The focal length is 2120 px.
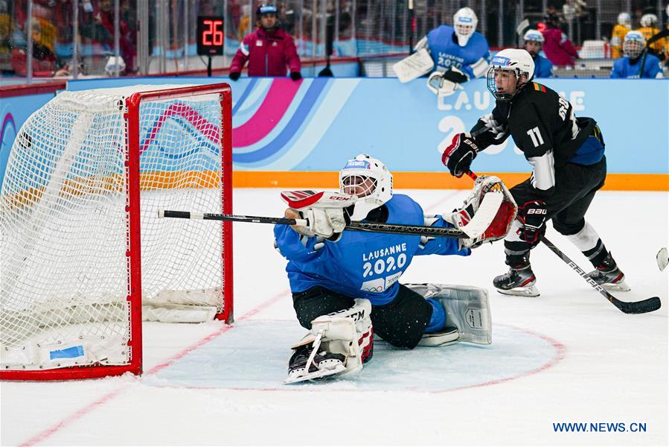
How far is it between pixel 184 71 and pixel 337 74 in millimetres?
7738

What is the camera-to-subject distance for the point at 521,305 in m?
9.48

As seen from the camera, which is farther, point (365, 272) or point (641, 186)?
point (641, 186)

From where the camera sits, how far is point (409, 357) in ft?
24.7

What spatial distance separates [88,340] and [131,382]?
497 millimetres

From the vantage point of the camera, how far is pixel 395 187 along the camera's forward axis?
56.7 ft

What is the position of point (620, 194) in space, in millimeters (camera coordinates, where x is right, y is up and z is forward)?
(2220, 223, 16500)

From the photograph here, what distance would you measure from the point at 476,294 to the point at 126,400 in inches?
70.7

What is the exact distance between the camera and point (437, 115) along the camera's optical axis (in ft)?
55.4

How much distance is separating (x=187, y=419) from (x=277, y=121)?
439 inches

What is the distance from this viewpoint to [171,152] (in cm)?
1220

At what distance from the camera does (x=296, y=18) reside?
88.6 ft

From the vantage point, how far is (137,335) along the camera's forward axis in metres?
7.00

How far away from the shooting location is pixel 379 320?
7.62 meters

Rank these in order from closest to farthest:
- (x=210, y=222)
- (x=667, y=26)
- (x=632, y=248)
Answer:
(x=210, y=222) < (x=632, y=248) < (x=667, y=26)

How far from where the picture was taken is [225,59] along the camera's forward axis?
899 inches

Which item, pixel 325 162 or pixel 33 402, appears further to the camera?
pixel 325 162

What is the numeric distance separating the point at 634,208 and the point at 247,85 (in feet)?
12.2

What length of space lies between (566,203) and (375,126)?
25.1ft

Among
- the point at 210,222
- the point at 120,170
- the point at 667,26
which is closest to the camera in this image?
the point at 120,170

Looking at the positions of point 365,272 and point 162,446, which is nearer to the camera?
point 162,446

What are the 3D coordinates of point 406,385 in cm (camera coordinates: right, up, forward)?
(23, -52, 681)

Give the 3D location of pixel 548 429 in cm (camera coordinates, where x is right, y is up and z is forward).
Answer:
(60, -58, 598)
